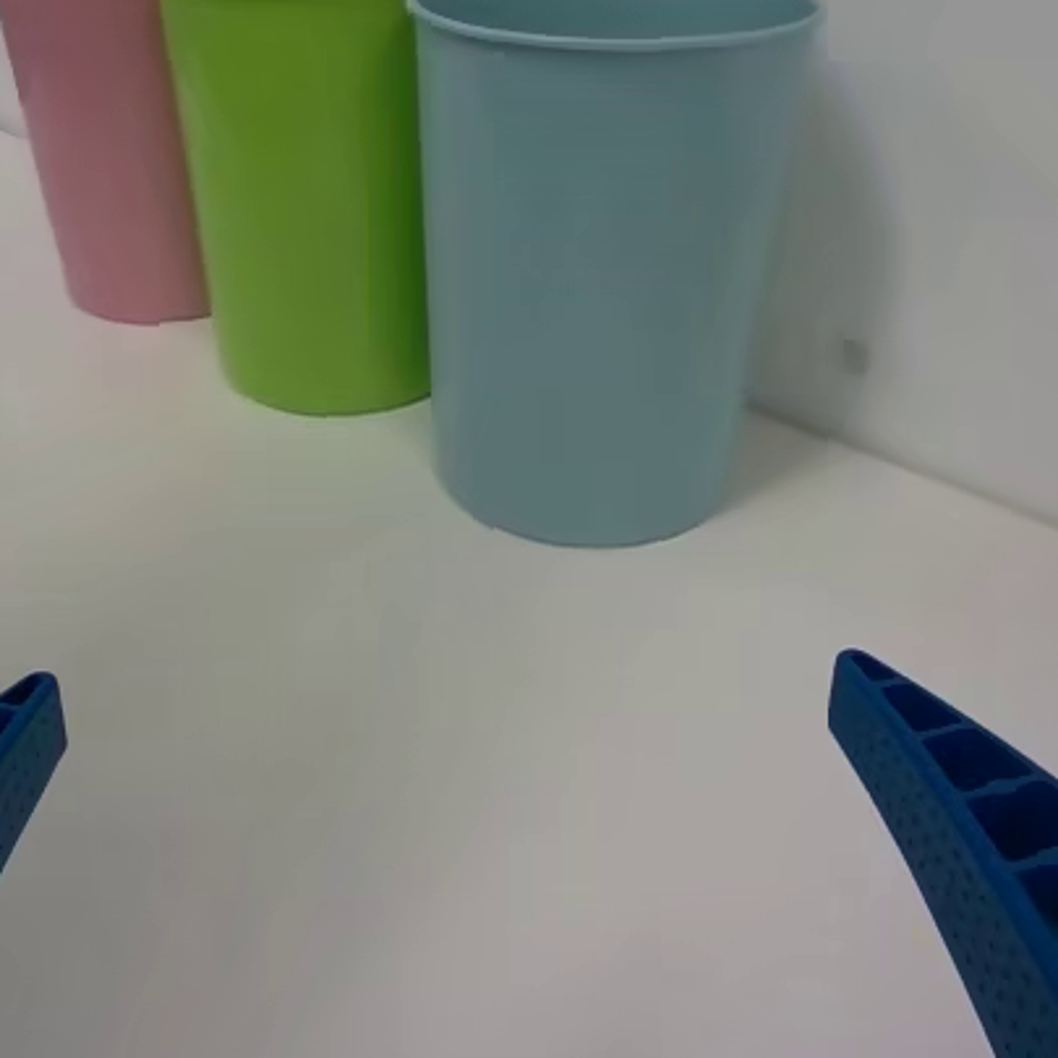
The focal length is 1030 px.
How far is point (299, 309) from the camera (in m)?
0.525
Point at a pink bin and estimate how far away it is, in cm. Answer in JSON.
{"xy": [100, 124], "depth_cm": 58.1}
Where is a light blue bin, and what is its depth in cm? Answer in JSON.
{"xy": [599, 262], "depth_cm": 38.8}
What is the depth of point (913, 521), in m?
0.474
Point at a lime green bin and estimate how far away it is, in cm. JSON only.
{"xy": [309, 189], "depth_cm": 48.8}
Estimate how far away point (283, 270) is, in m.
0.515
